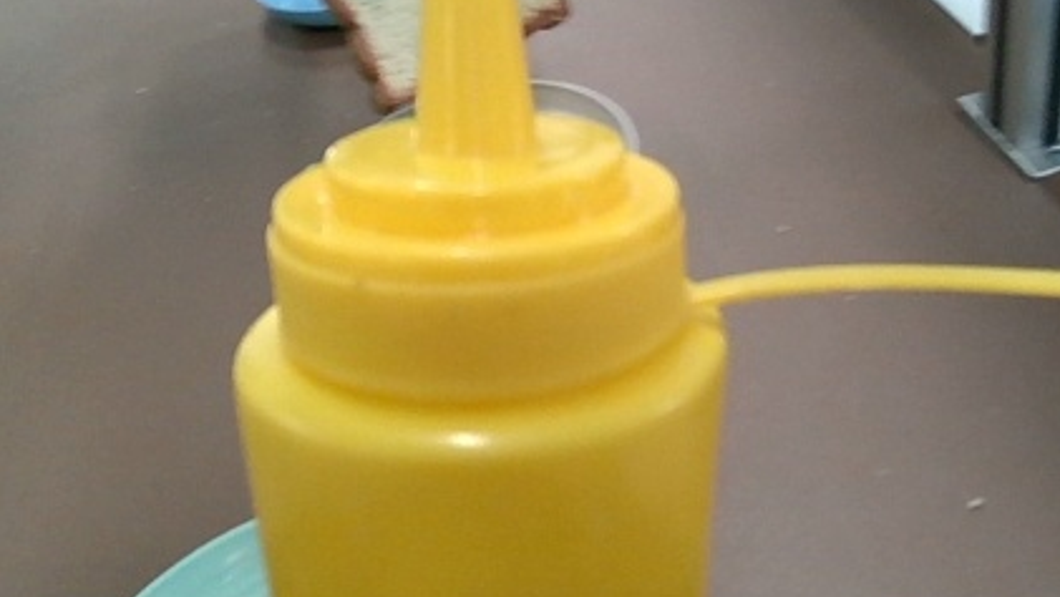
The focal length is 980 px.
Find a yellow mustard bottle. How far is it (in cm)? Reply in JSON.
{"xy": [479, 376], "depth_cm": 7.1}
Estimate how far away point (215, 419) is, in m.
0.48
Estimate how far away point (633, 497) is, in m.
0.07
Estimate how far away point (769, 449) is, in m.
0.40
